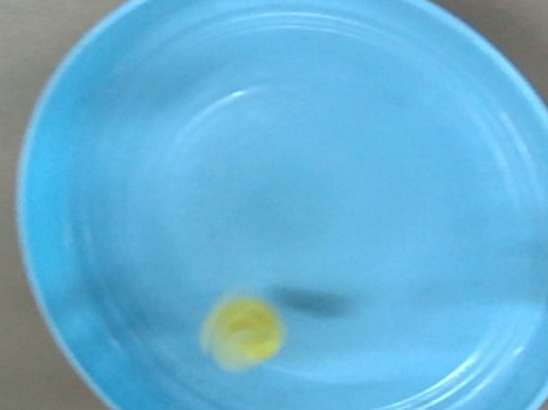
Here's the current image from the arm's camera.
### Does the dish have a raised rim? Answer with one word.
Yes

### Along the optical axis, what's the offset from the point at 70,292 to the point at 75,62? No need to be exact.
-4 cm

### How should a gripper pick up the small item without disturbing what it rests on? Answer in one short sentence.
Close gently around its sides from above, without pressing down.

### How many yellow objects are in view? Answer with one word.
One

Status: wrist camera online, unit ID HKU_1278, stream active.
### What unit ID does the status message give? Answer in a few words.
HKU_1278

